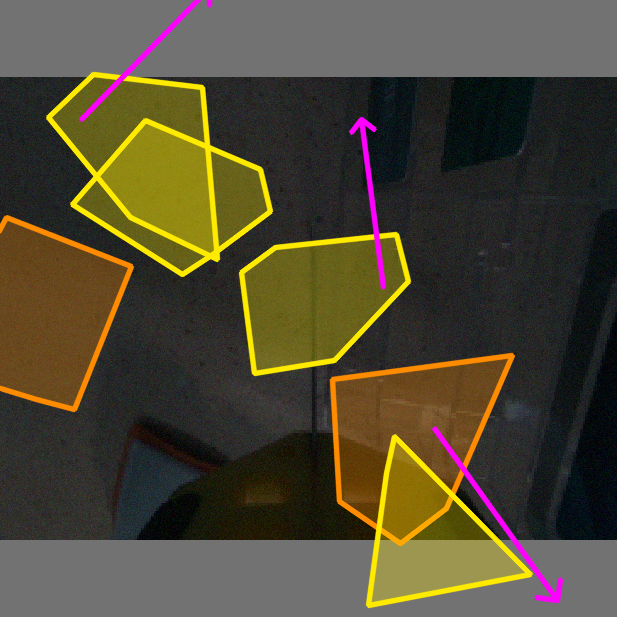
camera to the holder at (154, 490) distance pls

~232 millimeters

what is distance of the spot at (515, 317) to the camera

~162 millimeters

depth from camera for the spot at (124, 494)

~239 millimeters

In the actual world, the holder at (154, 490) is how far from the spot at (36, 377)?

~113 millimeters

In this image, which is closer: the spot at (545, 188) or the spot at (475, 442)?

the spot at (545, 188)

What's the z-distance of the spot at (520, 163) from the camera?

~148 millimeters

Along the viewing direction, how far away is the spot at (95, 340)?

~230 millimeters

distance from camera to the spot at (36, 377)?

~253 millimeters

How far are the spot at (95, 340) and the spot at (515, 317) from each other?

~232 millimeters

